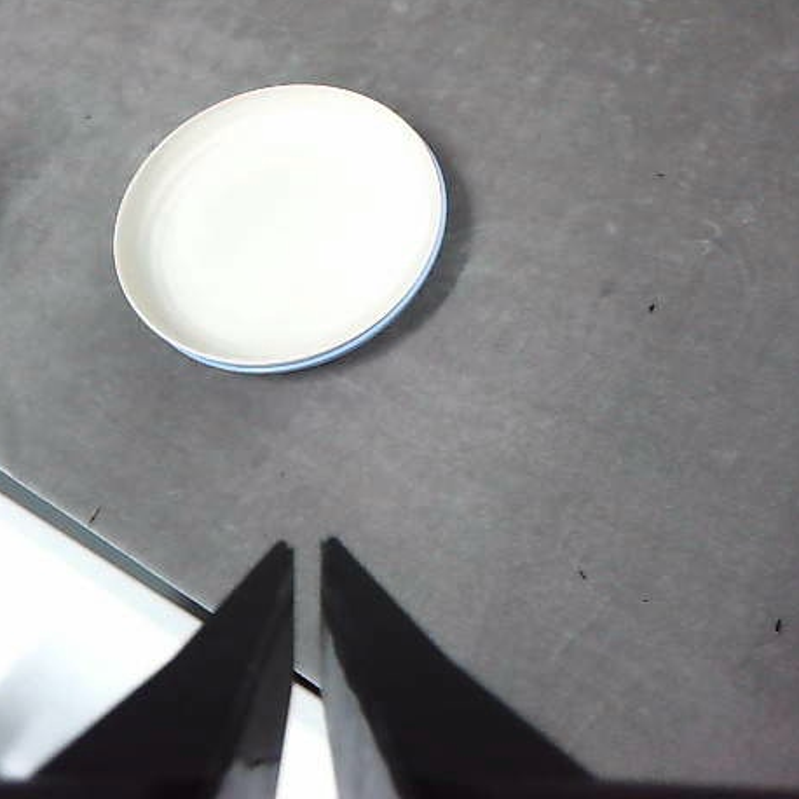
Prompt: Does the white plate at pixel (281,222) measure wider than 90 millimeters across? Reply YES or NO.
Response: YES.

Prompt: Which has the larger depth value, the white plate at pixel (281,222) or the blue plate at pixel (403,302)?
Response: white plate

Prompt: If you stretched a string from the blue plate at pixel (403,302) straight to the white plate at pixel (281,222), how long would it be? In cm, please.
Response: 11.1

